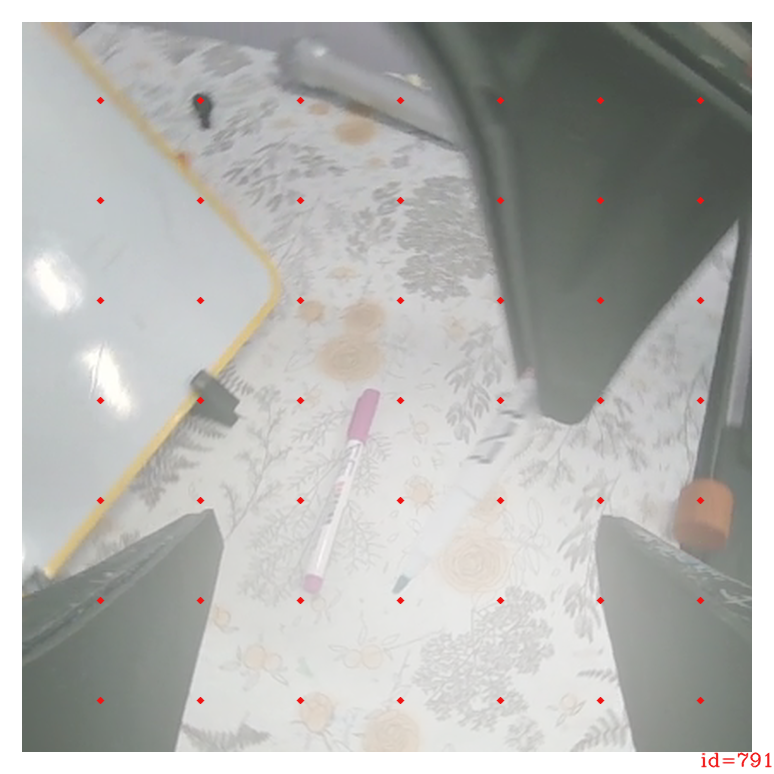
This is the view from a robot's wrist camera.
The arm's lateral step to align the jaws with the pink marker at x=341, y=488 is 0.041 metres to the left.
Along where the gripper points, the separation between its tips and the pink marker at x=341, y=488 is 0.174 metres.
